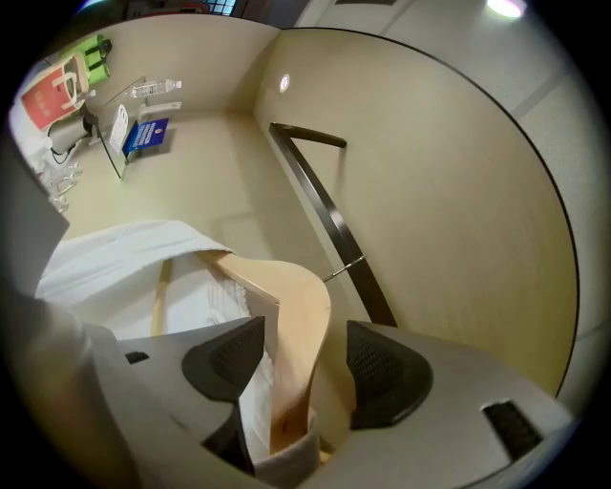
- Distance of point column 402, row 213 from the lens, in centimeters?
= 26.8
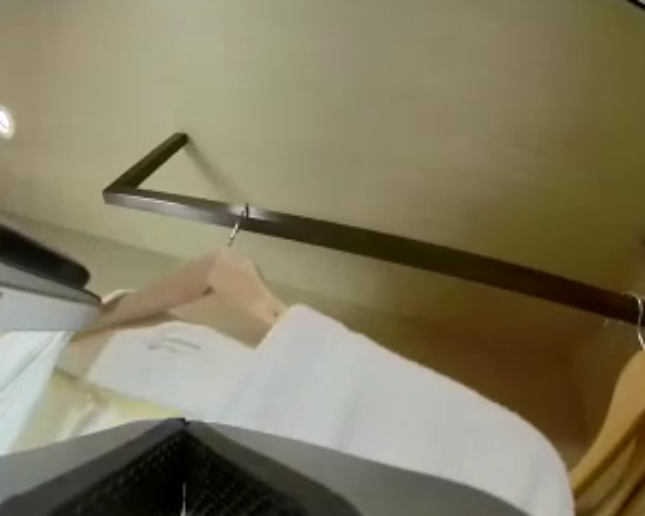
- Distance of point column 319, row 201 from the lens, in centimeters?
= 53.1
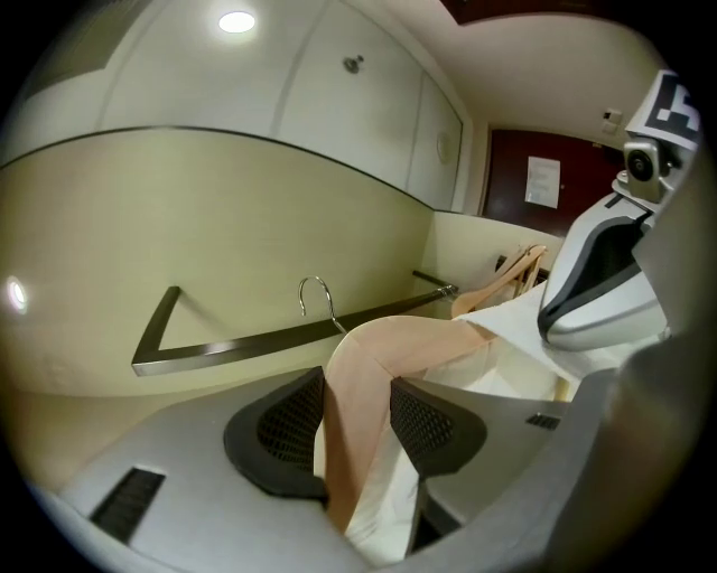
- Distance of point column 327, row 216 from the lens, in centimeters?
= 39.8
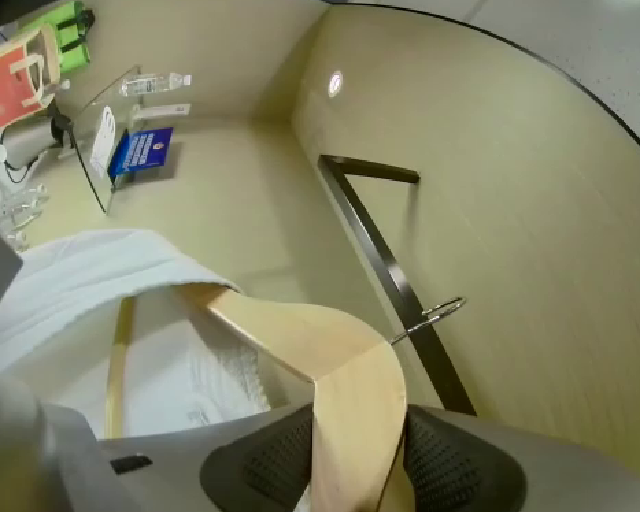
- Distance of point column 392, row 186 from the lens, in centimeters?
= 44.0
